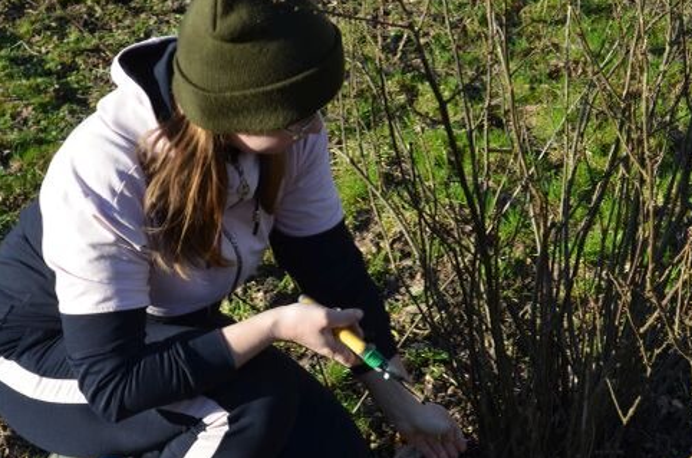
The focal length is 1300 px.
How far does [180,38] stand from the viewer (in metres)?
2.30

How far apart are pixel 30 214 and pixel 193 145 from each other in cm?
54

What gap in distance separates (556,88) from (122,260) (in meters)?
2.44

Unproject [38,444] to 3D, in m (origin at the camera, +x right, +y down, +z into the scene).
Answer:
(-0.67, 0.47, 2.81)

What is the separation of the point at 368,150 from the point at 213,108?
213 centimetres

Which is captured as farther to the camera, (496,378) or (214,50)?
(496,378)

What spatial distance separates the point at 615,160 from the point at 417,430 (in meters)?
0.73

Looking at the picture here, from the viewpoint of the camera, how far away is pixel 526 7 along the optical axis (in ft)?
16.4

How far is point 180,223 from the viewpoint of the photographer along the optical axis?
2.49 m

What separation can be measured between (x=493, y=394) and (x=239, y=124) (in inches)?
39.3

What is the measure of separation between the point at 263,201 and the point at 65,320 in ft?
1.56

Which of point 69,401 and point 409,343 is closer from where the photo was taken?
point 69,401

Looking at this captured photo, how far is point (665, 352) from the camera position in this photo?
2.96 meters

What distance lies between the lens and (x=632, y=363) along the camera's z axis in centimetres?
281

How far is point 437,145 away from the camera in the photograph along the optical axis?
14.2 feet

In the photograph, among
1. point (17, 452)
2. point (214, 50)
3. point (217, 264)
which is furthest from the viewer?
point (17, 452)

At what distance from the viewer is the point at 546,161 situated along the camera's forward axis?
4171 mm

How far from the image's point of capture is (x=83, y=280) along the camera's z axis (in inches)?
95.1

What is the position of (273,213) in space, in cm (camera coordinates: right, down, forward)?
(-15, -3, 272)

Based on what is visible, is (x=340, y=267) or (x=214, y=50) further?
(x=340, y=267)

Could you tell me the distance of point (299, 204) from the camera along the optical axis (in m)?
2.79

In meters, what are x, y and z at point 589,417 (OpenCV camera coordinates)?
(0.51, 0.40, 2.74)

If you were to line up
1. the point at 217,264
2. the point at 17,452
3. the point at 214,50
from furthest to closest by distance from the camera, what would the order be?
the point at 17,452, the point at 217,264, the point at 214,50
